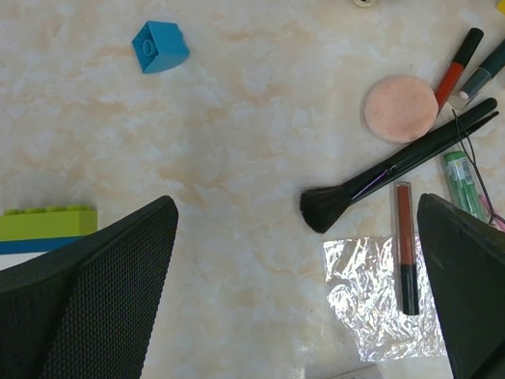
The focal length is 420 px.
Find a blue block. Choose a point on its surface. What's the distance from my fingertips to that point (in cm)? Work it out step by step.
Where the fingertips would meet: at (296, 204), depth ≈ 14.9 cm
Blue block: at (158, 43), depth ≈ 33.3 cm
Ahead = object depth - fingertip depth = 33.3 - 14.9 = 18.4 cm
Right of the fingertips ≈ -11.1 cm
Down from the fingertips ≈ -10.5 cm
Distance = √(ahead² + right² + down²) = √(18.4² + (-11.1)² + (-10.5)²) = 23.9 cm
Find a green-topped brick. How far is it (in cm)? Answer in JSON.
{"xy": [53, 222], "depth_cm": 30.8}
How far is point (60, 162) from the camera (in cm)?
34.7
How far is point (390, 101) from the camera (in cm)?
34.6
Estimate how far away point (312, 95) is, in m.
0.360
